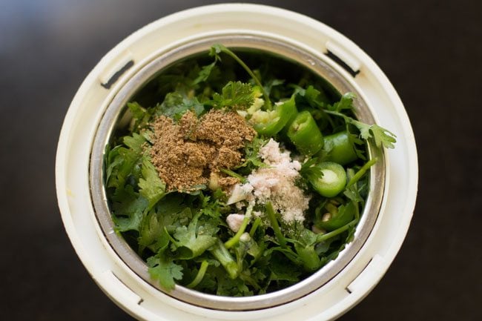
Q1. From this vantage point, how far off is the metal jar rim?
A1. Approx. 258 mm

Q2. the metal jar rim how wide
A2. Approx. 95 mm

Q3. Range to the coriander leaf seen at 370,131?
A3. Approx. 244 mm

